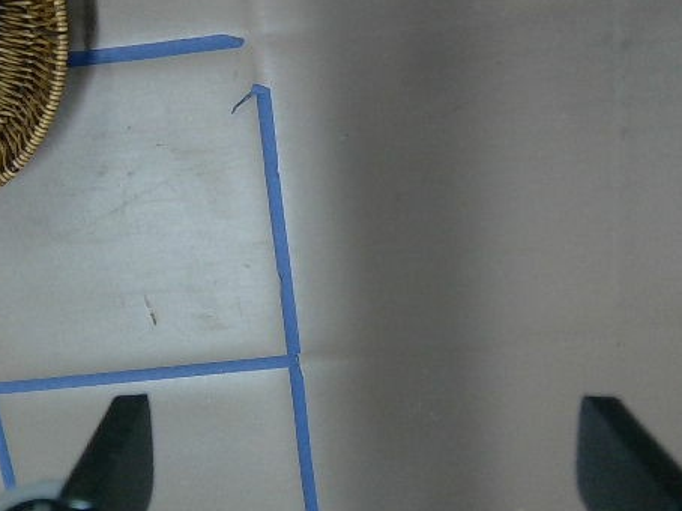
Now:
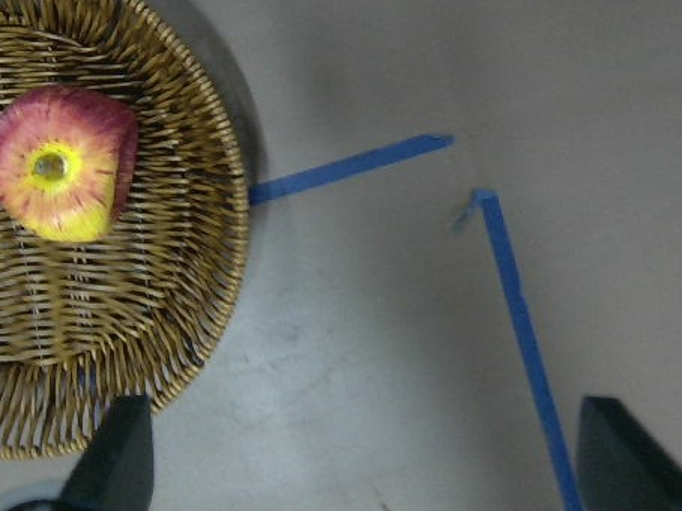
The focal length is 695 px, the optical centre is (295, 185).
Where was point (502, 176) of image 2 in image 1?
[274, 77]
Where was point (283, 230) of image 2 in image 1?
[103, 88]
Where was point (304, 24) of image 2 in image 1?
out of view
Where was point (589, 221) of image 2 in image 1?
[334, 124]
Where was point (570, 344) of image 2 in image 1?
[307, 215]
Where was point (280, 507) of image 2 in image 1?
[73, 303]
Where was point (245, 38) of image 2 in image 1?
out of view
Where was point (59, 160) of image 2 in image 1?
out of view
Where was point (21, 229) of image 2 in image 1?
out of view
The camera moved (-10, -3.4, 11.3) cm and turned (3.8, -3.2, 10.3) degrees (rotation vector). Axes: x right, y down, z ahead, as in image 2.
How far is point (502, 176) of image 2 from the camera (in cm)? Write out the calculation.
Same point in image 1: (274, 77)
Lens distortion: small
Without the rotation = (274, 77) rotated by (-3.8, 3.2, -10.3) degrees = (298, 126)
Shift in x = 298 − 502 = -204 px
Pixels from centre = 298 − 295 = 3 px
Depth = (focal length × move right − pixels from centre × move ahead) / shift = (695 × (-10) − 3 × 11.3) / (-204) = (-6950 − 33.9) / (-204) = -6983.9 / (-204) = 34.2 cm
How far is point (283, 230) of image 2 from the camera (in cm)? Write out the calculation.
Same point in image 1: (103, 88)
Lens distortion: small
Without the rotation = (103, 88) rotated by (-3.8, 3.2, -10.3) degrees = (135, 167)
Shift in x = 135 − 283 = -148 px
Pixels from centre = 135 − 295 = -160 px
Depth = (focal length × move right − pixels from centre × move ahead) / shift = (695 × (-10) − (-160) × 11.3) / (-148) = (-6950 − (-1808)) / (-148) = -5142 / (-148) = 34.7 cm
